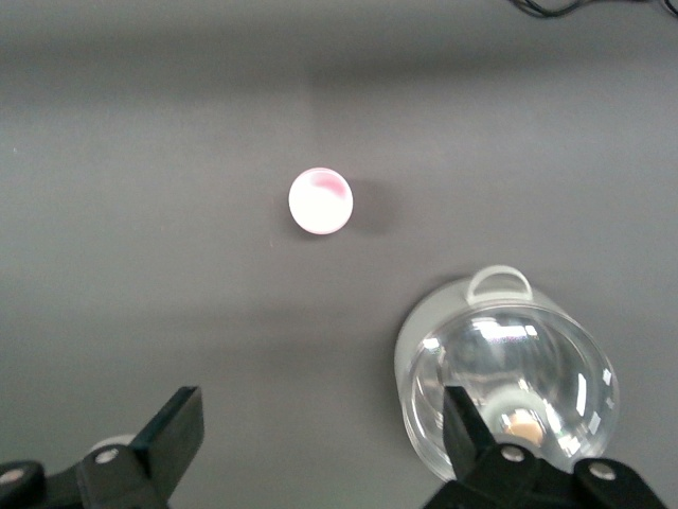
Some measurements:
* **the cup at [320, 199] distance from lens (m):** 0.550
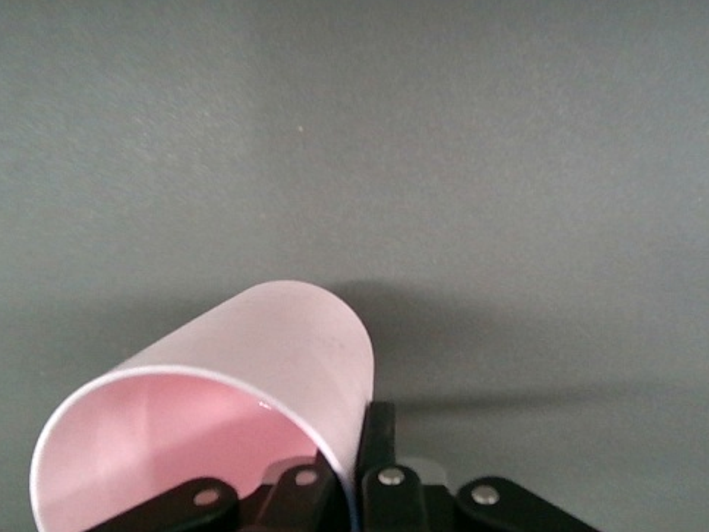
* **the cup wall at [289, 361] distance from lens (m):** 0.143
